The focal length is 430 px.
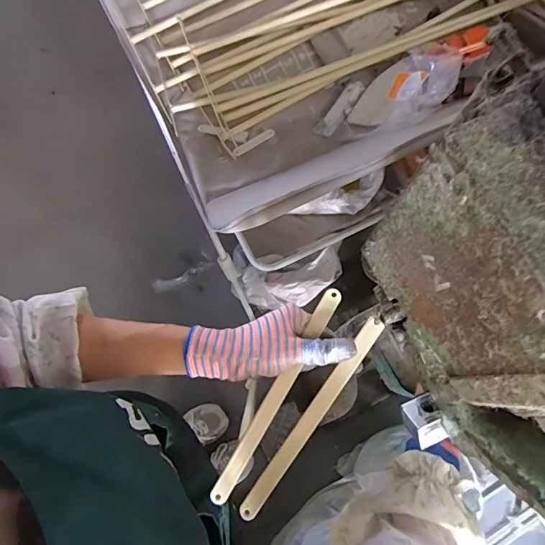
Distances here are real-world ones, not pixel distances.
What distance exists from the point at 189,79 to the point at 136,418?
0.702 m

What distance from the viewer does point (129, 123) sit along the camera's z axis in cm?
206.3

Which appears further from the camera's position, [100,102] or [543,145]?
[100,102]

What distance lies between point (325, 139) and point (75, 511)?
2.397 ft

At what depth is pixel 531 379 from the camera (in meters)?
0.145

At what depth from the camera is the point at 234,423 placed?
4.585ft

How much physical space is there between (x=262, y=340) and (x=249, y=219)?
0.892 feet

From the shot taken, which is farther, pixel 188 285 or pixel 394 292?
pixel 188 285

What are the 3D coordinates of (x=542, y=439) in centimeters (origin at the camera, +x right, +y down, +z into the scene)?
(12.8, 7.9, 20.5)

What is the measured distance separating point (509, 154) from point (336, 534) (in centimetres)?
45.0

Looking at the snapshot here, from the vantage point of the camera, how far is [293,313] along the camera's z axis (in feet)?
1.375

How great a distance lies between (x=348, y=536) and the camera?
0.448 m

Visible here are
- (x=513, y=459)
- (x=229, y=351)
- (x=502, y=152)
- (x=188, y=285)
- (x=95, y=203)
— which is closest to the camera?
(x=502, y=152)

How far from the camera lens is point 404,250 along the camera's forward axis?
0.194m

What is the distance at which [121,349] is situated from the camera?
0.401 m

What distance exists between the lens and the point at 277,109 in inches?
32.48

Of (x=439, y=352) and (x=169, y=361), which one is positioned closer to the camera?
(x=439, y=352)

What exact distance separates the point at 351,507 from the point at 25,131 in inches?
84.56

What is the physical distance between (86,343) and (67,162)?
1792mm

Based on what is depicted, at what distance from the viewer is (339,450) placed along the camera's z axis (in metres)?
1.429

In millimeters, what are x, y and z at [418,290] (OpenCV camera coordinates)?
(67, 8, 199)

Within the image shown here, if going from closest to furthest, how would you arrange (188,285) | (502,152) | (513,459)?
(502,152)
(513,459)
(188,285)

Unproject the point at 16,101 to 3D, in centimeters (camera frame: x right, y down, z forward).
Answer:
(-114.6, -76.9, 193.6)
